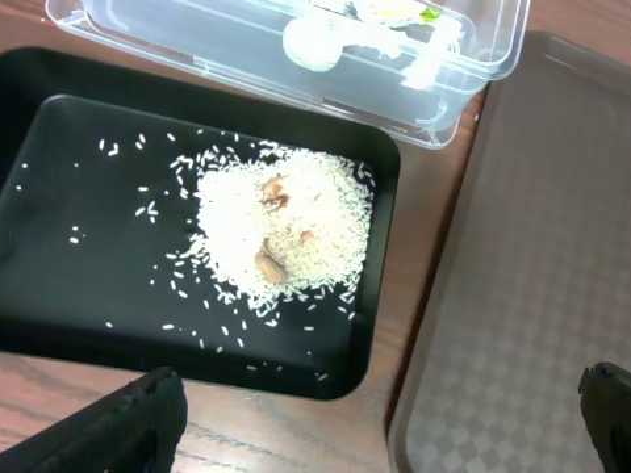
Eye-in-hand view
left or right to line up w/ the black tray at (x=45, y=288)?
left

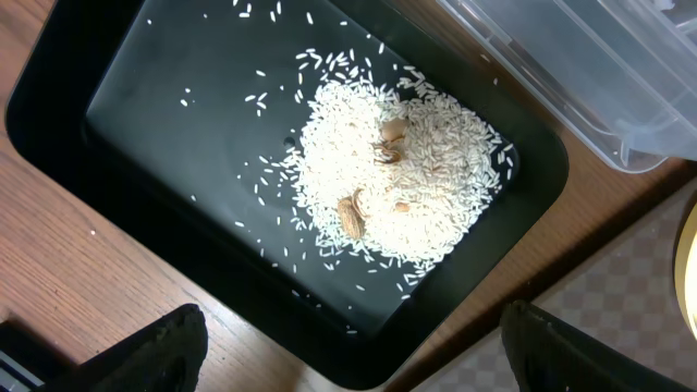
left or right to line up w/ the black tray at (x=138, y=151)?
left

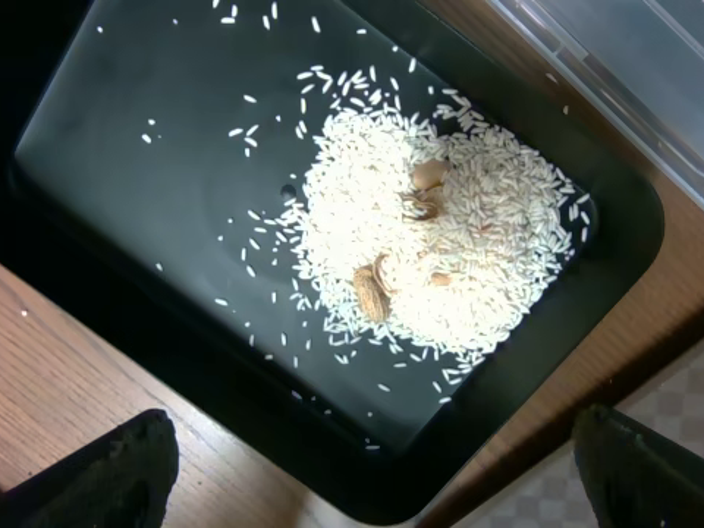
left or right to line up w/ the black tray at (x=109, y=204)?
left

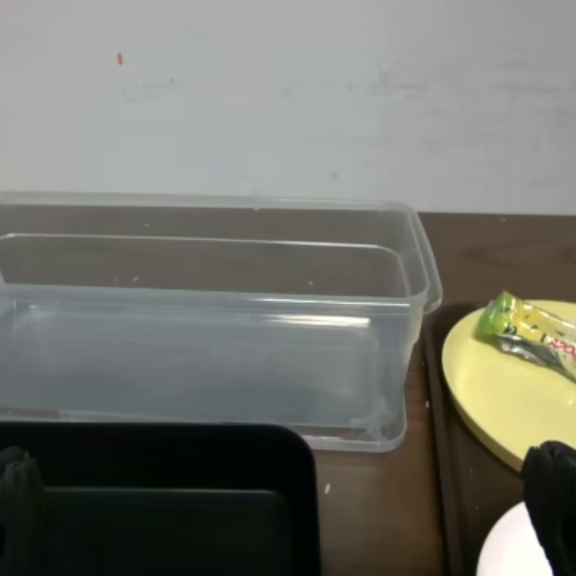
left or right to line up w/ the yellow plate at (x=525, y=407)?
right

